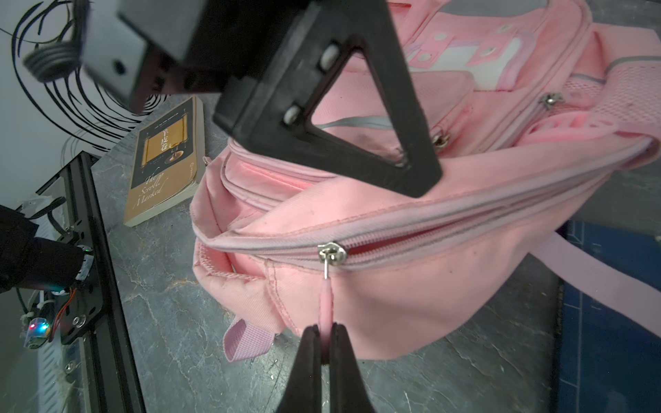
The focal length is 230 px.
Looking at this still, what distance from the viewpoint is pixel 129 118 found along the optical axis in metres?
0.549

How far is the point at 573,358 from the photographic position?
0.162 metres

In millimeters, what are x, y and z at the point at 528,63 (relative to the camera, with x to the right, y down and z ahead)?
(140, -90, 156)

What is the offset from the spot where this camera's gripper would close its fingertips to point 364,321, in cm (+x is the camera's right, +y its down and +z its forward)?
(2.2, 0.5, 2.2)

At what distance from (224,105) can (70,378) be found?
0.423 metres

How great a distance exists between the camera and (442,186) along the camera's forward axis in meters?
0.101

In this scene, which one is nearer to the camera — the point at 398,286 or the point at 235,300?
the point at 398,286

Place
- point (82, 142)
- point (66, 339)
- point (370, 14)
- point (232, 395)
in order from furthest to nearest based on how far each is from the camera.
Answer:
1. point (82, 142)
2. point (66, 339)
3. point (232, 395)
4. point (370, 14)

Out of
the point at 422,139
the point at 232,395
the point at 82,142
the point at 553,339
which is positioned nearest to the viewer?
the point at 422,139

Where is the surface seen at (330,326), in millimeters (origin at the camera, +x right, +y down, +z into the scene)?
(3, 43, 88)

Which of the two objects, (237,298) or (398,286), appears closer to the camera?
(398,286)

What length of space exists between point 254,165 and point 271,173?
0.067 ft

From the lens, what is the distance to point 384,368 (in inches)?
7.85

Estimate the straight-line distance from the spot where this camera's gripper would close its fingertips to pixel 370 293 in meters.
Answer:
0.031

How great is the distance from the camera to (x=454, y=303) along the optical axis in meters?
0.119

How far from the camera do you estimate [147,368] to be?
267mm

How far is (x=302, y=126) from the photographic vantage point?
8.6cm

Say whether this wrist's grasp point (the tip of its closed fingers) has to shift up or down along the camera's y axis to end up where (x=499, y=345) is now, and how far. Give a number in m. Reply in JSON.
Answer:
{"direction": "down", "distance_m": 0.054}

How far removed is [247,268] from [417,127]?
0.127m

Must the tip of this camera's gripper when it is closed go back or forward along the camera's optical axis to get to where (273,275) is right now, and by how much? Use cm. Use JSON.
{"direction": "forward", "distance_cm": 2.5}

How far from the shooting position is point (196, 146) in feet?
1.238

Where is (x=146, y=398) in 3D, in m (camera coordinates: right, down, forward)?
(-0.193, 0.198, 0.252)

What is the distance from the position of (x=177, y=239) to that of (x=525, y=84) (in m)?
0.405

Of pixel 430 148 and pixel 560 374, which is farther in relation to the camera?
pixel 560 374

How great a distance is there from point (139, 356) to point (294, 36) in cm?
36.7

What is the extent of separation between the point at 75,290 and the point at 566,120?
553 millimetres

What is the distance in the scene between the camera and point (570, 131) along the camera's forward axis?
0.123 m
